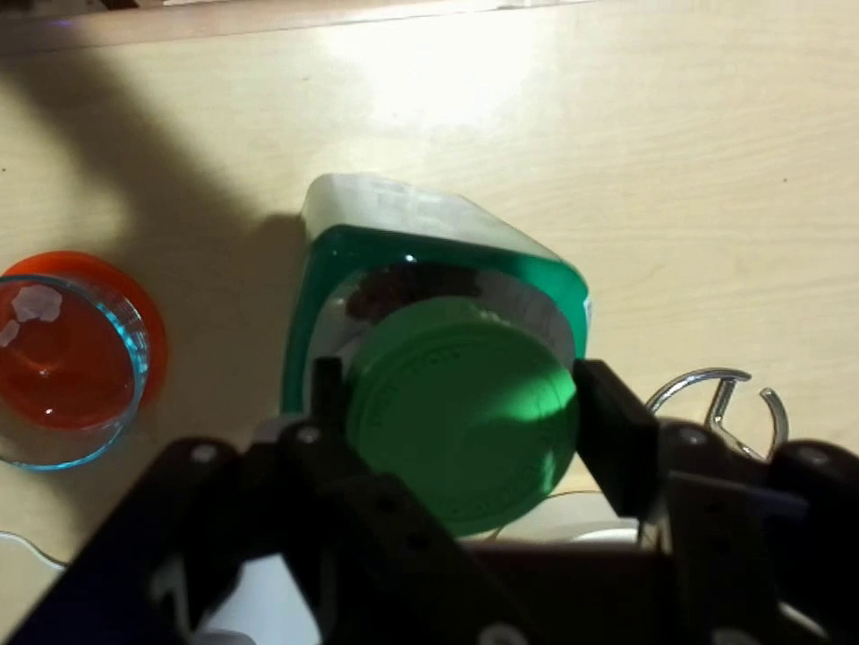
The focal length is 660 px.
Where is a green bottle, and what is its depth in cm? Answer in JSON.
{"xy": [444, 303], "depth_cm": 15.6}
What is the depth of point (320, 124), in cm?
50.9
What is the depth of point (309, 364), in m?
0.184
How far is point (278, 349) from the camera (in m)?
0.557
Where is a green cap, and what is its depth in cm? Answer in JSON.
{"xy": [463, 401], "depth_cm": 14.7}
